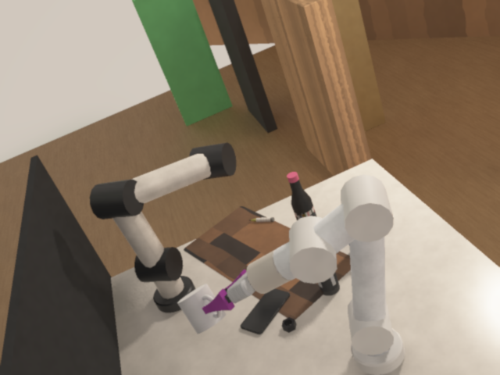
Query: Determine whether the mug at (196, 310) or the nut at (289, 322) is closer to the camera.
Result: the mug
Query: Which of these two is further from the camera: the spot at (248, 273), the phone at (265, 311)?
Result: the phone at (265, 311)
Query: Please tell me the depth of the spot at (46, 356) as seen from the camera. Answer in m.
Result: approx. 1.05 meters
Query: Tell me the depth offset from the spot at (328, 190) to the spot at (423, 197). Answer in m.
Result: approx. 1.25 meters
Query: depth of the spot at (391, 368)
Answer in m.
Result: approx. 1.23 meters
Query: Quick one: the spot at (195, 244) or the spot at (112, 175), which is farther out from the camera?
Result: the spot at (112, 175)
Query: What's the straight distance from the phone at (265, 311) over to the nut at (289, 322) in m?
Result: approx. 0.08 meters
